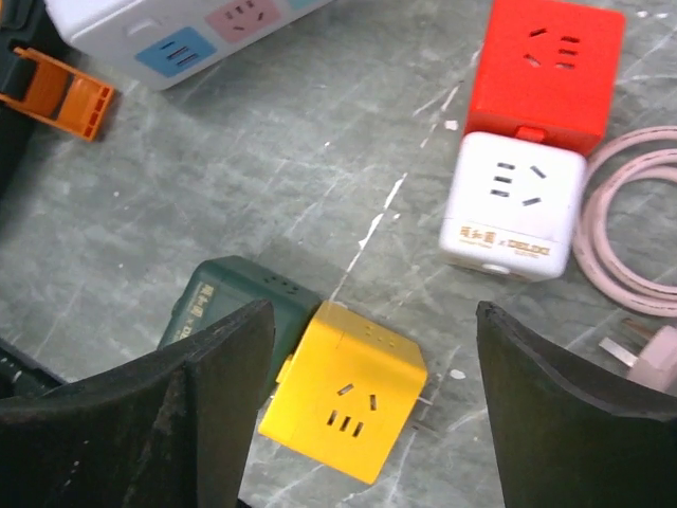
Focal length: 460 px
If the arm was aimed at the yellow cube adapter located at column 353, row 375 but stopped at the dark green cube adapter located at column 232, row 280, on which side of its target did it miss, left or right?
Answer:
left
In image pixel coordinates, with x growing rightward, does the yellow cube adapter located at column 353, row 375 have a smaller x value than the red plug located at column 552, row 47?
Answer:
yes
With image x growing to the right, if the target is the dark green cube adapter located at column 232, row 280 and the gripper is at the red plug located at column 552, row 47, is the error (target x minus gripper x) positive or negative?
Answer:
negative
